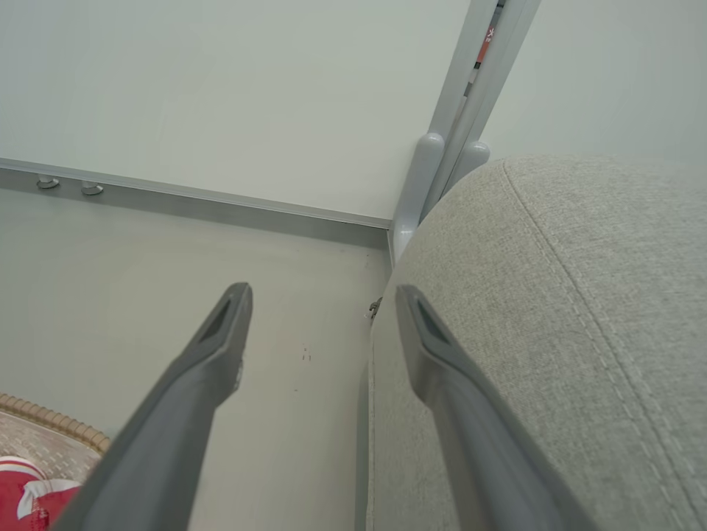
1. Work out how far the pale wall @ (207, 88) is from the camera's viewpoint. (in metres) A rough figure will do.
0.48 m.
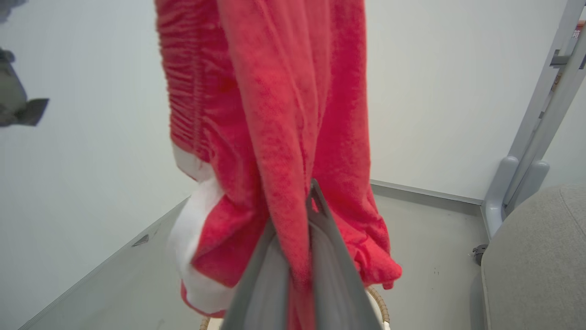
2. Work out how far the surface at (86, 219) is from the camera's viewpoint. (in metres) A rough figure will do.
0.54 m.
